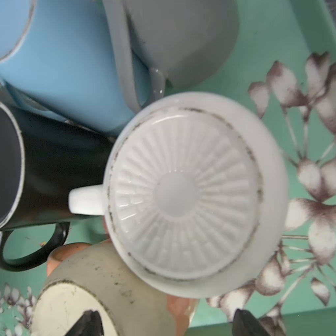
What's the distance from the claw tips to the white mug at (x=186, y=197), in meters?
Answer: 0.050m.
